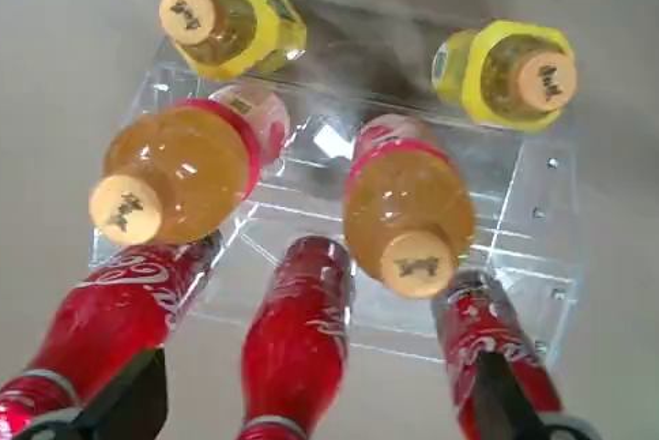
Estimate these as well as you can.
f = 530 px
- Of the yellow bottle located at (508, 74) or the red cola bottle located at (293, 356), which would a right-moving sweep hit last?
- The yellow bottle
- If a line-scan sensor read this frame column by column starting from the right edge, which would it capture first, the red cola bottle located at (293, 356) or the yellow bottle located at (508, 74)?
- The yellow bottle
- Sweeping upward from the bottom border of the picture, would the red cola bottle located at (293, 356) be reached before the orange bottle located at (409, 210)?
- Yes
